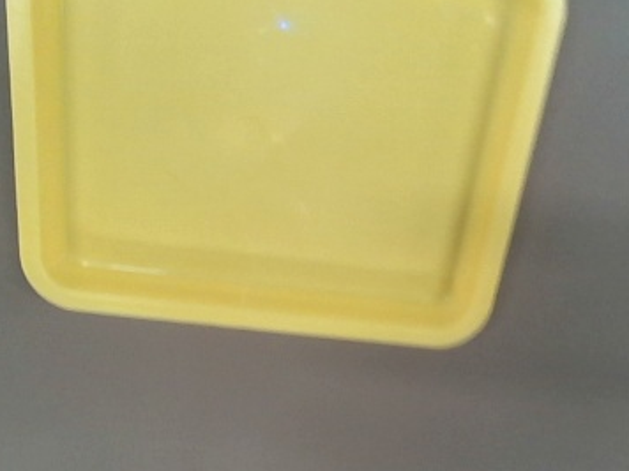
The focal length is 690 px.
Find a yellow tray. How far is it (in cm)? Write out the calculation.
Pixel: (276, 106)
Edge pixels: (13, 92), (532, 145)
Apparent size = √((532 - 13)² + (145 - 92)²) = 522 px
True size ≈ 33.0 cm
Depth = focal length · true size / apparent size = 690 · 33.0 / 522 = 43.6 cm
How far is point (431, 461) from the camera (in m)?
0.58
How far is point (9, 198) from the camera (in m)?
0.47
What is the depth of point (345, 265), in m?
0.50
